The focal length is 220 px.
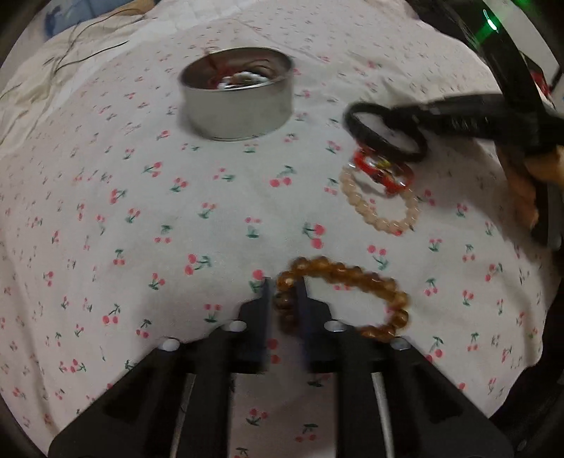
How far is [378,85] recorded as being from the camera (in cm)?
17.7

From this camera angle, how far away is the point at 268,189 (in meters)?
0.139

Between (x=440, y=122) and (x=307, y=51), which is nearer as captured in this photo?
(x=440, y=122)

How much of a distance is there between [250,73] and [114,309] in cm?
24.3

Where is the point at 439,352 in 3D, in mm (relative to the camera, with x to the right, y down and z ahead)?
(99, 77, 92)

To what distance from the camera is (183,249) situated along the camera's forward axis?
0.127 m

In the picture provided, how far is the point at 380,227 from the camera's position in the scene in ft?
0.443

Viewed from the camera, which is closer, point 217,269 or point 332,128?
point 217,269

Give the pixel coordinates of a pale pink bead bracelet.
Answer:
(373, 215)

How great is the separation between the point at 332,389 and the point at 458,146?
0.233m

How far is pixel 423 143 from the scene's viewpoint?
0.157m

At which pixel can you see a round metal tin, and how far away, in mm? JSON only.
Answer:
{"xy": [239, 105], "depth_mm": 132}

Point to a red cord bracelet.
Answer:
(382,173)

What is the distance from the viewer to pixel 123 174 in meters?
0.142

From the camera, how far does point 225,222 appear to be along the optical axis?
5.19 inches

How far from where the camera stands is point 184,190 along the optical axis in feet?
0.452

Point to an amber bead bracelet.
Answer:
(352, 278)

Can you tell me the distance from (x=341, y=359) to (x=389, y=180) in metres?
0.124

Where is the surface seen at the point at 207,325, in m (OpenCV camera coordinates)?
(-0.043, 0.056, 0.113)

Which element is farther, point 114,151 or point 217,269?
point 114,151

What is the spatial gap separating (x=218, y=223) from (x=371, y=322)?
11.0 cm
